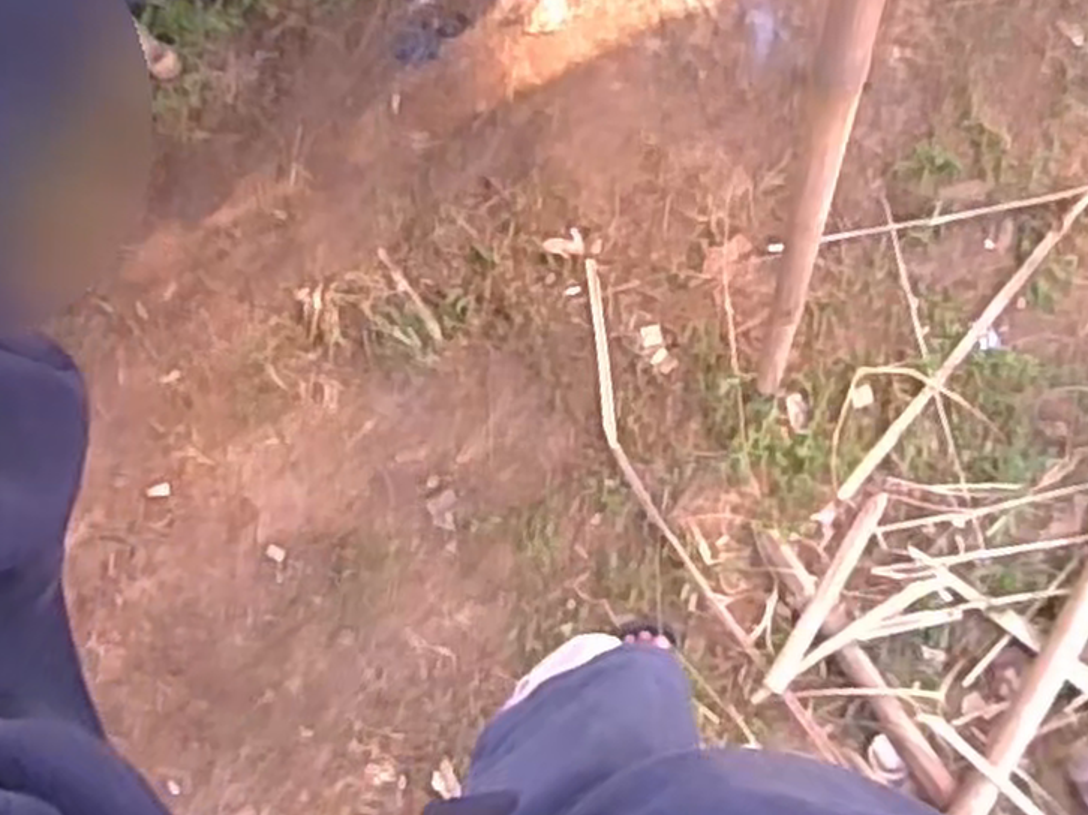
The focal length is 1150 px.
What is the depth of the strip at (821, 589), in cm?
157.6
